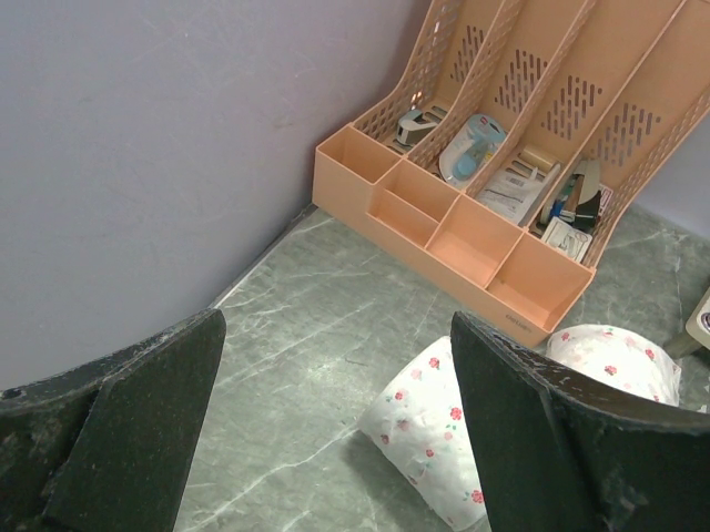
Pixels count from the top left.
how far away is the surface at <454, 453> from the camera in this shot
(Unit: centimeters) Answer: roughly 32.1 cm
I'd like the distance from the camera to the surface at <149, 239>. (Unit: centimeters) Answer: roughly 35.0 cm
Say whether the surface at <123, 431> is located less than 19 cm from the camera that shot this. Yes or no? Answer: yes
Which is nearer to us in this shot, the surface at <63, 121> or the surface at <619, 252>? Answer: the surface at <63, 121>
